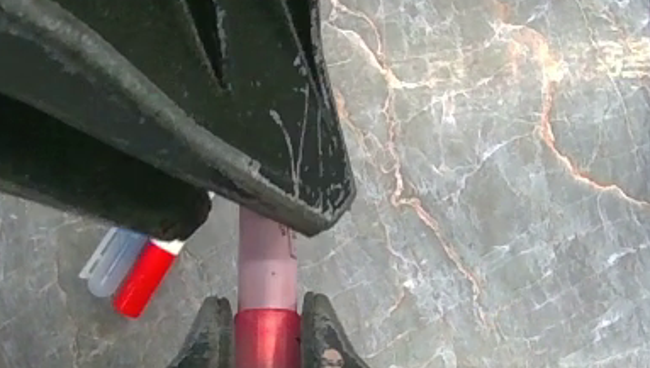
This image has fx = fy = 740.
The range from the camera to the point at <496, 46> is 310 mm.
The extra depth of the point at <460, 143> over the point at <267, 226> is 172 mm.
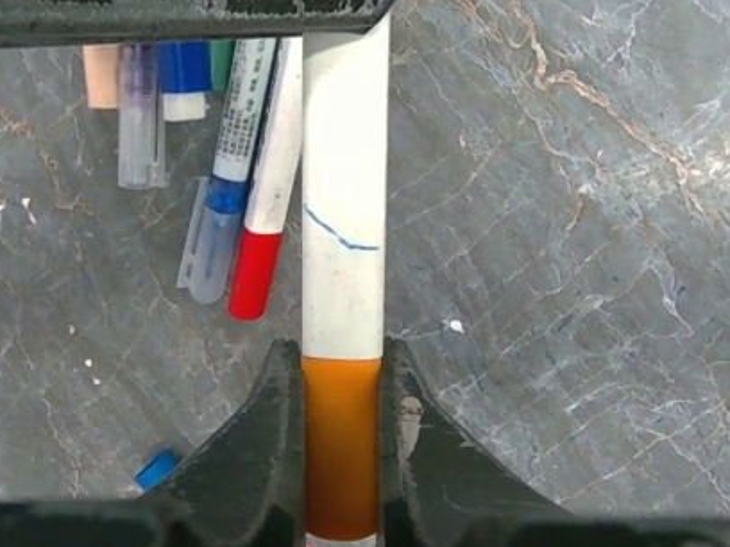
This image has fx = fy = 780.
The range from the camera to the point at <605, 229> is 230 mm.
The extra depth of the point at <88, 145> over the point at <25, 6> is 171 mm.
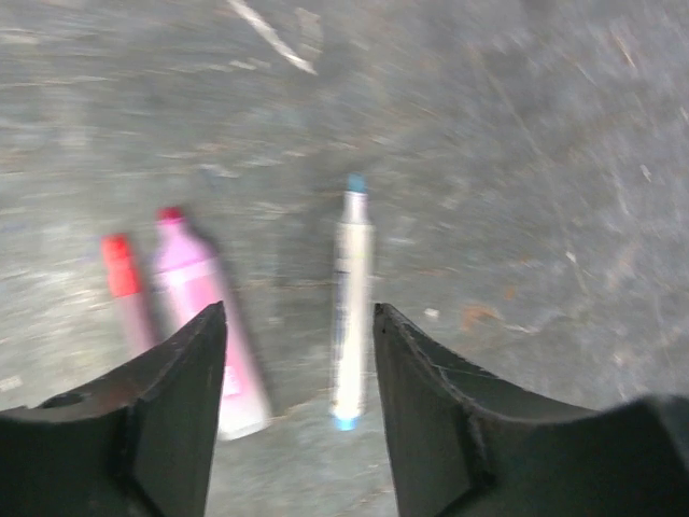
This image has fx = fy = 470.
The range from the camera to the point at <109, 79> is 186 mm.
The extra depth of the point at <2, 148> over the point at <17, 472> is 137 mm.
